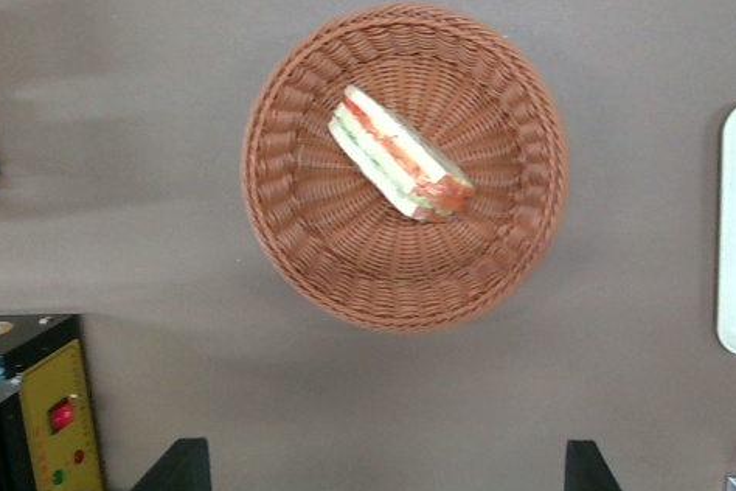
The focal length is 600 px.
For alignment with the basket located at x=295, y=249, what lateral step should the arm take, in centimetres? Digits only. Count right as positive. -12.1
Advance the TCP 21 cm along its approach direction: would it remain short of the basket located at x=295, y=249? yep
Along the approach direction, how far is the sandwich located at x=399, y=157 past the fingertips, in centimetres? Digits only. 33.9
